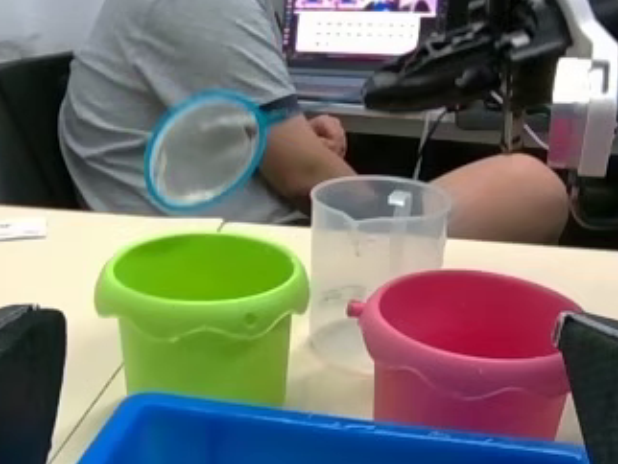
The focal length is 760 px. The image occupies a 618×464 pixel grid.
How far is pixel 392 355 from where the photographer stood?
36.4 cm

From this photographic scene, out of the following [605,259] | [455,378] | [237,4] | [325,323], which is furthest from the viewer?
[237,4]

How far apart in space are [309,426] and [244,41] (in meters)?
0.77

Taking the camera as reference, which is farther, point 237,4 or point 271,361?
point 237,4

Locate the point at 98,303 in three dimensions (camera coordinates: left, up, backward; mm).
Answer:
(115, -39, -407)

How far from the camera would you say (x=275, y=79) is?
1015 millimetres

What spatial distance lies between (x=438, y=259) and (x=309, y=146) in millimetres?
533

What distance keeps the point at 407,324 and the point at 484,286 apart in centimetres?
5.0

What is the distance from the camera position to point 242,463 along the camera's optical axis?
31.4 cm

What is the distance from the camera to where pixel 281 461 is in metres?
0.31

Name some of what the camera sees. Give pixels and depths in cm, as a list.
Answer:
- cup (377, 265): 49.2 cm

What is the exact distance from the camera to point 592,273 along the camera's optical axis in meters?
0.68

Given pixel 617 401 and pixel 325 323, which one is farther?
pixel 325 323

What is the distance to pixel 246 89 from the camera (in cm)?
100.3

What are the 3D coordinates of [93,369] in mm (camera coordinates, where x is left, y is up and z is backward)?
(146, -92, -499)

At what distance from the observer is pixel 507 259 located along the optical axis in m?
0.71

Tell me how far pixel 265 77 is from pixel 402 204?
0.51 metres

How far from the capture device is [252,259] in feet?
1.59
